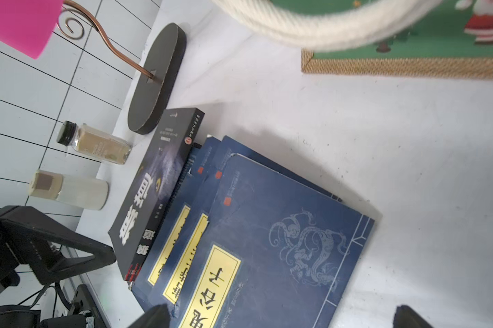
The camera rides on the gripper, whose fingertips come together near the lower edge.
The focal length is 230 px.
- In the photo, does the black book at x=160, y=191 appear to the left of the hand?
= Yes.
- Quick check: fingertips to the black book at x=160, y=191, along the approach axis, how far in meters? Leave out the unit.
= 0.182
